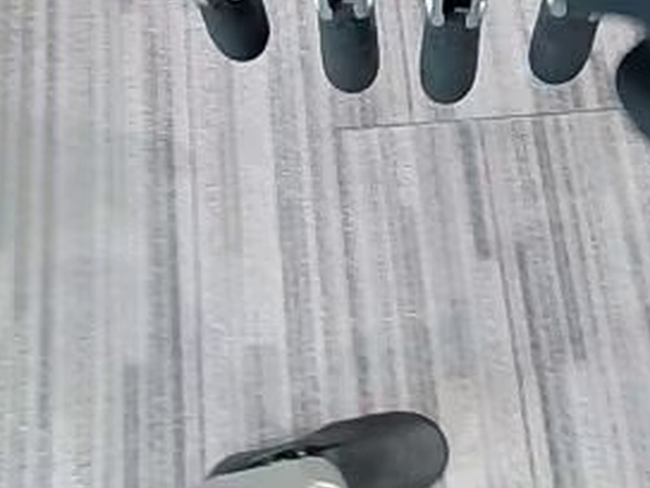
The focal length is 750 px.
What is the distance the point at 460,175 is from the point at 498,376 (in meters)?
0.165

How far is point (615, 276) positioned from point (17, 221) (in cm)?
47.9

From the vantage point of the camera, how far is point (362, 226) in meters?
0.609

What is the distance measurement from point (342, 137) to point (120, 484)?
31.2 centimetres

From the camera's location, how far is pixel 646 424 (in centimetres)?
57.0

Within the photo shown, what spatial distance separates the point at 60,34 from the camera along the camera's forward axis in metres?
0.652

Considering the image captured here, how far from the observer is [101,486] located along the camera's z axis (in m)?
0.591

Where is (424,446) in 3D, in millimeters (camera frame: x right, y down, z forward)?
(76, 151, 568)

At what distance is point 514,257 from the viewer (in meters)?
0.597

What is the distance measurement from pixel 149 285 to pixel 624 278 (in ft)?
1.247

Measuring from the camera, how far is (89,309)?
0.612 meters

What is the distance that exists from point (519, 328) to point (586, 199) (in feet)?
0.400

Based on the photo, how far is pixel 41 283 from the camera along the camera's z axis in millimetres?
617

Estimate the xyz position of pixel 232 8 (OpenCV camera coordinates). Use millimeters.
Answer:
(-20, -51, 162)

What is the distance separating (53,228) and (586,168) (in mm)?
435

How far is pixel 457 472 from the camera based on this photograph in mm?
575

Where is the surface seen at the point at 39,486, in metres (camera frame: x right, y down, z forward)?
(-0.205, 0.175, 0.593)

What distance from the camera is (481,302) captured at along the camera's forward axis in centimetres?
59.4
